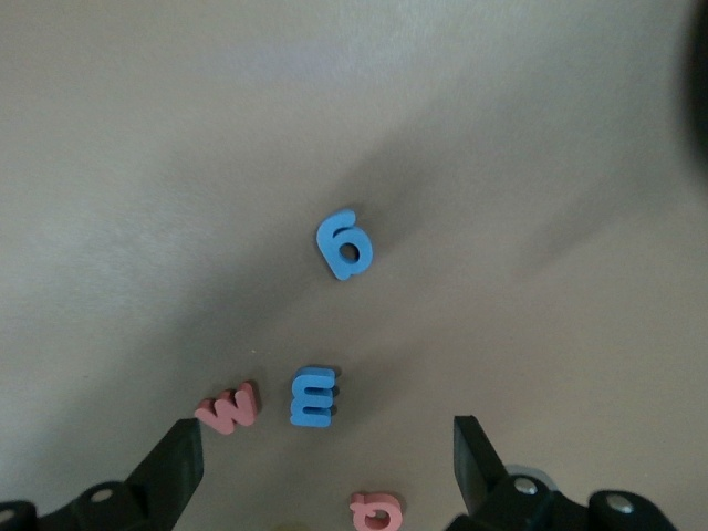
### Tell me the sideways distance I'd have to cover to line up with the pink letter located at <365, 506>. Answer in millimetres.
right: 18 mm

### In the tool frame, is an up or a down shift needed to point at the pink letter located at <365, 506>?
down

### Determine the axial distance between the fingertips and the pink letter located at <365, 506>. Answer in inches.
4.0 in

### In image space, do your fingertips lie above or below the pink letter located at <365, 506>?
above

